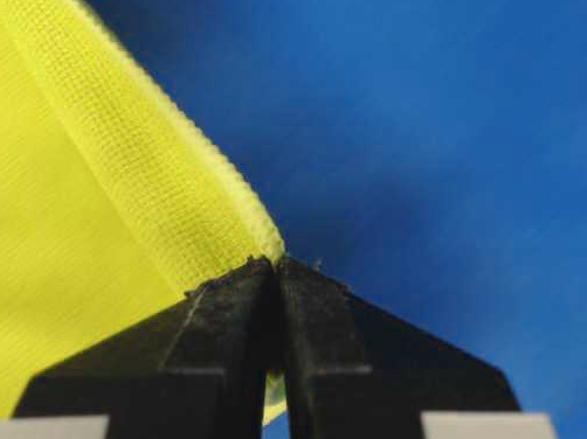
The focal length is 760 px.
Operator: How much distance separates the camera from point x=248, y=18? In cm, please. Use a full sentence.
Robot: Measured from the camera, point x=248, y=18 is 24.7 cm away.
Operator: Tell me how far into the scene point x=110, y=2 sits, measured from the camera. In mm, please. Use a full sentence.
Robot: The z-distance from the camera to point x=110, y=2 is 248 mm.
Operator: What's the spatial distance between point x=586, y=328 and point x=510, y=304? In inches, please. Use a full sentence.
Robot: The direct distance between point x=586, y=328 and point x=510, y=304 works out to 0.9 in.
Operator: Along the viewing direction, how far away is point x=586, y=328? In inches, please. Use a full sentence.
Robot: Point x=586, y=328 has a depth from the camera of 8.5 in.
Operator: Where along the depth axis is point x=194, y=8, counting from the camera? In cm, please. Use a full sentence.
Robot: The camera is separated from point x=194, y=8 by 24.8 cm.
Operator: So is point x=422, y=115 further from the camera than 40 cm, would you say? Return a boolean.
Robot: false
